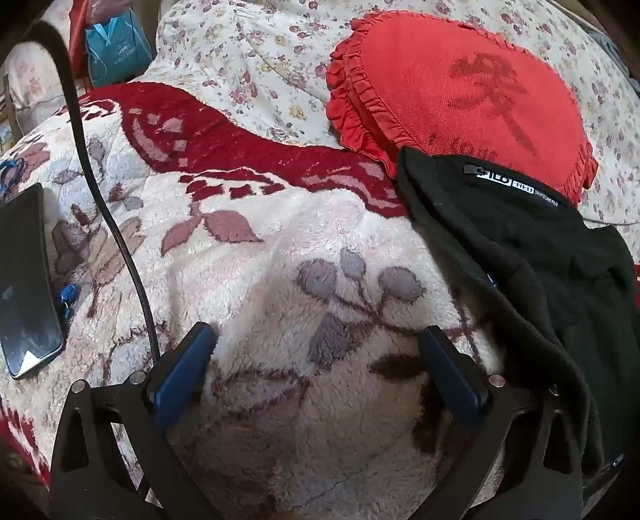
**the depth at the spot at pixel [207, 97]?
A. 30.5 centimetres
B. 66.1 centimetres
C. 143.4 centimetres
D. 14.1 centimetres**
A

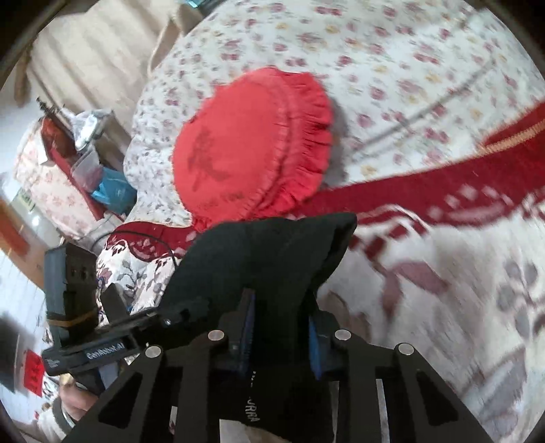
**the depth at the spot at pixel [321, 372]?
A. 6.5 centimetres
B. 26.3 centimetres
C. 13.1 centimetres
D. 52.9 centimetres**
A

